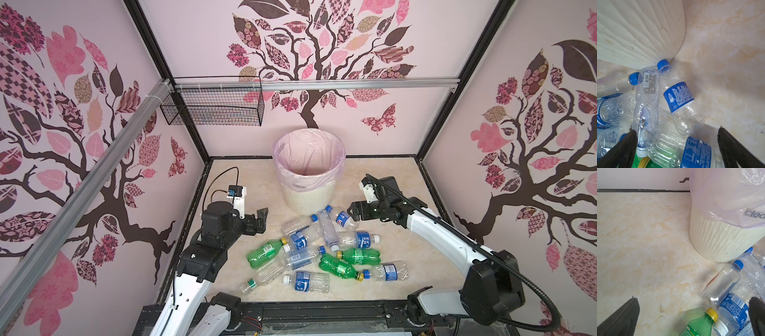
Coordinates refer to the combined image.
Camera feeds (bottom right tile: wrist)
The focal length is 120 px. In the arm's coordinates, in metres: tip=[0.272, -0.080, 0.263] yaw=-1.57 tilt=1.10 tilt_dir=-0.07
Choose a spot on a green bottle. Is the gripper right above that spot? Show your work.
Green bottle: at (695, 330)
Going straight down, the gripper lands at: (678, 322)
Offset right in the picture ≈ 0.034 m
Offset up in the picture ≈ -0.016 m
Picture right, in the arm's axes = (cos(yaw), sin(yaw)) = (cos(-1.57), sin(-1.57)) = (0.001, -1.000)
Picture up, in the arm's axes = (-sin(yaw), cos(yaw)) = (1.000, 0.001)
Move = offset right · picture right + offset up · picture up = 0.034 · (0.001, -1.000) + (-0.016) · (1.000, 0.001) = (-0.016, -0.034) m
Goal = tip + move = (0.272, -0.080) + (-0.016, -0.034) = (0.256, -0.114) m
Length of the move = √((-0.016)² + (-0.034)²) = 0.038 m
Lined up (within 0.02 m)? 0.038 ≥ 0.02, so no
